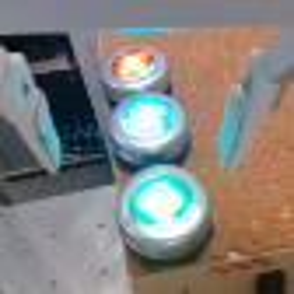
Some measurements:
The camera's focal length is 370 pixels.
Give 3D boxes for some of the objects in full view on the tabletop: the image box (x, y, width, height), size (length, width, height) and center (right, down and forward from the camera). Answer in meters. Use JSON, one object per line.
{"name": "round silver push light", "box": [119, 164, 95, 95], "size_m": [0.064, 0.064, 0.038], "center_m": [0.015, 0.050, 0.268]}
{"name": "round silver push light", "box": [108, 91, 81, 73], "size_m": [0.064, 0.057, 0.044], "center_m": [0.002, -0.009, 0.314]}

